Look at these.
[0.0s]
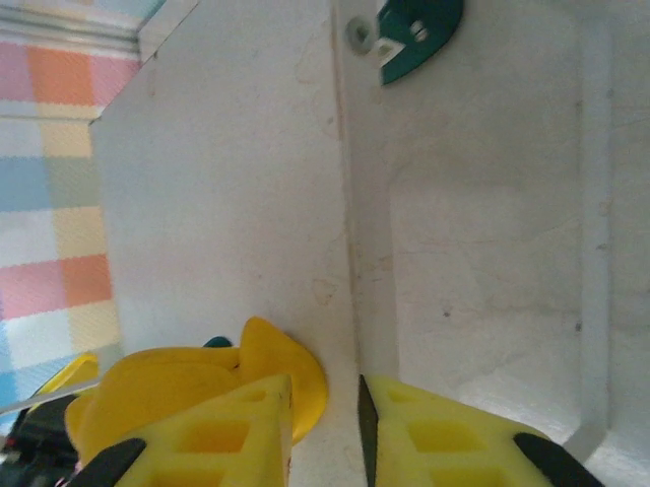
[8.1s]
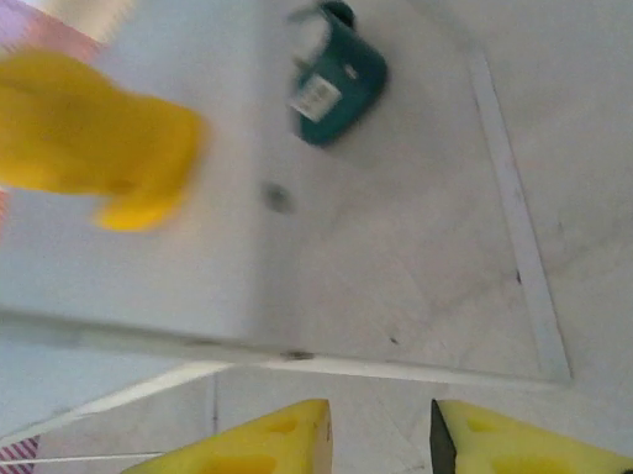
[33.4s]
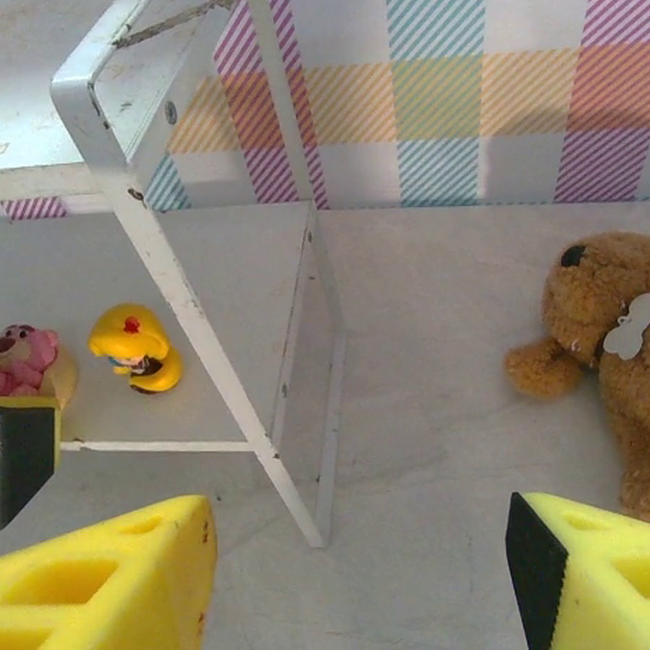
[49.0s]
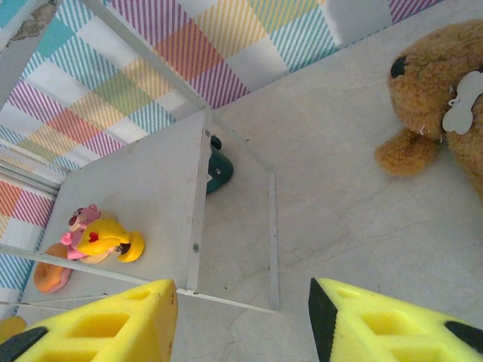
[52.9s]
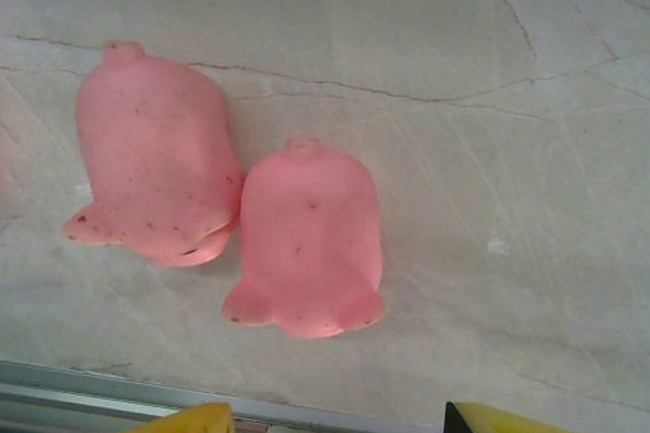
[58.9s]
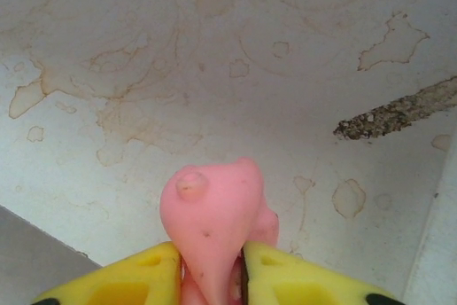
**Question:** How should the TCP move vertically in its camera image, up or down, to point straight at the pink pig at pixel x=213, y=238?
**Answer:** up

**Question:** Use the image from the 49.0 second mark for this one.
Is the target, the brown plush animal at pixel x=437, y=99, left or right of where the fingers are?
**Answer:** right

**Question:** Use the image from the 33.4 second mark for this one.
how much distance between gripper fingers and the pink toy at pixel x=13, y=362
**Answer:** 282 mm

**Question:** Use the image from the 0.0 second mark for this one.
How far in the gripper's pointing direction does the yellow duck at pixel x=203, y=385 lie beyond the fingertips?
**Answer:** 9 mm

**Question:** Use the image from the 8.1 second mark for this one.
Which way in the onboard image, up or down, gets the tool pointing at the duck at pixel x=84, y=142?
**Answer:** up

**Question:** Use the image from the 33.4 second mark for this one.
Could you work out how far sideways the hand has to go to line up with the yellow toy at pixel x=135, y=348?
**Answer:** left 112 mm

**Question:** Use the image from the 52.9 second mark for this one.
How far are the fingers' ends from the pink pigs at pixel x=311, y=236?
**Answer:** 37 mm

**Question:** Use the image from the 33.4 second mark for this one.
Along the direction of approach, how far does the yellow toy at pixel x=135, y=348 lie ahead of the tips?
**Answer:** 176 mm

